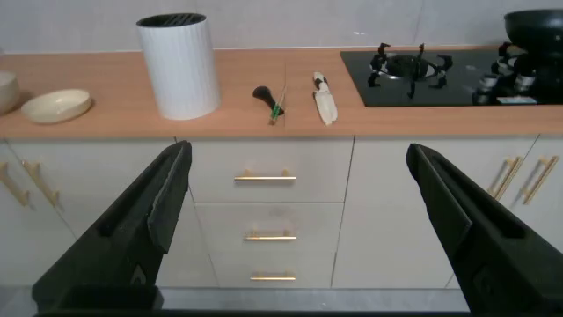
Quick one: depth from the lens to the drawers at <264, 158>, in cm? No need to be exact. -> Approximately 64 cm
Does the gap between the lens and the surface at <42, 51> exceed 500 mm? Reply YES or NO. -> YES
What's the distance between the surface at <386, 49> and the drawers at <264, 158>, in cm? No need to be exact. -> Approximately 67 cm
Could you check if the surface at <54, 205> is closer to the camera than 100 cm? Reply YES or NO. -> YES
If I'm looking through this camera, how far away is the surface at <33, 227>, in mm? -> Approximately 845 mm
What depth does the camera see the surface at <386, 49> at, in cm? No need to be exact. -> Approximately 101 cm
